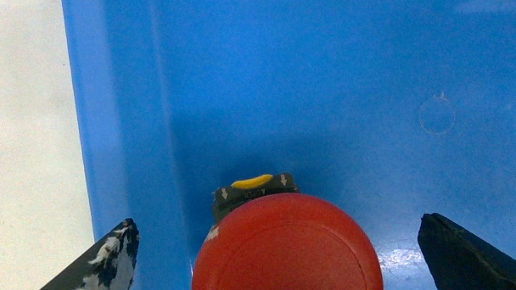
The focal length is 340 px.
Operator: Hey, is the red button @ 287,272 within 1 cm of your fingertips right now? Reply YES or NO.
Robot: NO
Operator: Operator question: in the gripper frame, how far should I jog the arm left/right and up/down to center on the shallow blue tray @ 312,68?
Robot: right 1.6 cm / up 2.9 cm
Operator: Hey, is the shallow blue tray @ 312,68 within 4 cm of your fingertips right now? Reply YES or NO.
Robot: NO
